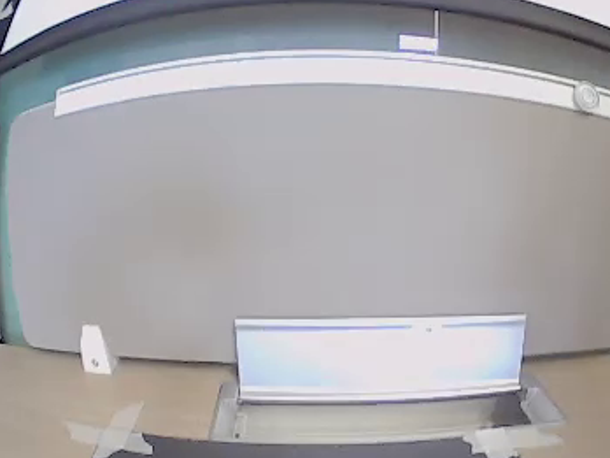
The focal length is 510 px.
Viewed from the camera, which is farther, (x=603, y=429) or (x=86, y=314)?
(x=86, y=314)

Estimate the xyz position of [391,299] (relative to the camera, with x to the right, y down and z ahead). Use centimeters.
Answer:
(8.8, 7.1, 50.0)

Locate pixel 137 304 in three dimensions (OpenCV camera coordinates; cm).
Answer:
(-19.0, 7.7, 50.9)

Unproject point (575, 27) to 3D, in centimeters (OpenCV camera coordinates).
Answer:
(29.9, -25.3, 44.8)

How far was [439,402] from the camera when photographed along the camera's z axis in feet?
1.64

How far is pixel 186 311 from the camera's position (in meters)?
0.51

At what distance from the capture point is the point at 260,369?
0.50m

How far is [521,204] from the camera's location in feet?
1.56

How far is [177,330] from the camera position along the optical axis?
515 millimetres

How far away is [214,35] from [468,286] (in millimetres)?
393

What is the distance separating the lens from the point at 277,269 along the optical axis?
49.7 cm

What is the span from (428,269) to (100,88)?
41.6 cm

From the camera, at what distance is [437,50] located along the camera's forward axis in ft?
1.59

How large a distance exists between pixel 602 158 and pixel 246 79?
390 millimetres

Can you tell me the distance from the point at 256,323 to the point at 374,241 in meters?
0.14

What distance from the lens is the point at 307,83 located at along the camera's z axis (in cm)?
45.8

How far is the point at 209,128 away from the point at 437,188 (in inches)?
9.19

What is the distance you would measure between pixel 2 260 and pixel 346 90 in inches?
21.49

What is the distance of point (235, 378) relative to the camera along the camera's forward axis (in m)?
0.52

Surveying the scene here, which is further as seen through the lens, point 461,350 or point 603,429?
point 461,350

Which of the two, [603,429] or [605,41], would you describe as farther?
[605,41]
